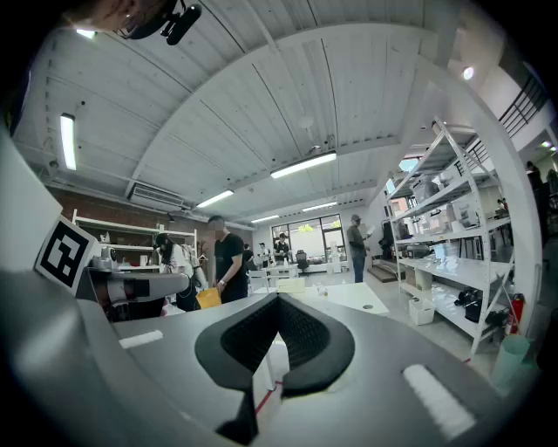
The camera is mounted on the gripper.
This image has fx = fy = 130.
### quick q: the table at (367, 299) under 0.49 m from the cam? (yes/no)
no

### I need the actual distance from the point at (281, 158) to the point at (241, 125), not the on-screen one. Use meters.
1.01 m

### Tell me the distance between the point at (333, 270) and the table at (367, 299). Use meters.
4.77 m

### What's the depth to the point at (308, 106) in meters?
1.36 m

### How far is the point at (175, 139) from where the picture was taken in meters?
1.47 m

